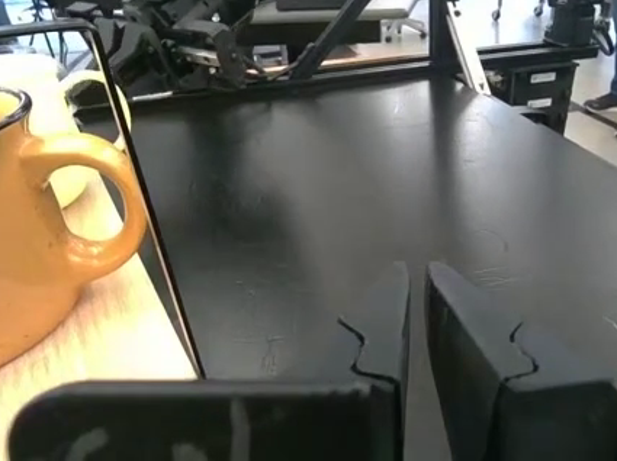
[INFO] distance from fingertips to the yellow mug at <0, 267> (cm): 17.6
